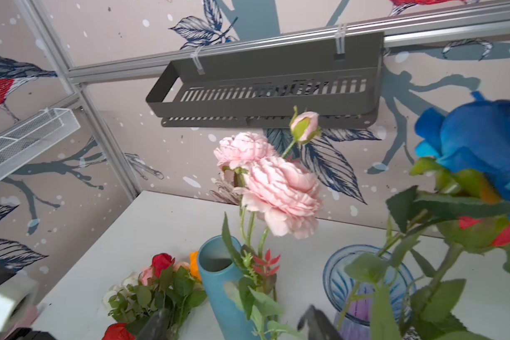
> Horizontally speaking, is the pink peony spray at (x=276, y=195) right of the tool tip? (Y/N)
Y.
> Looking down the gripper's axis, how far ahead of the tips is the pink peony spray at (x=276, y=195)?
0.122 m.
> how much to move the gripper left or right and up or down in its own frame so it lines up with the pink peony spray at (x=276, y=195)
Right by 0.032 m / down by 0.031 m.
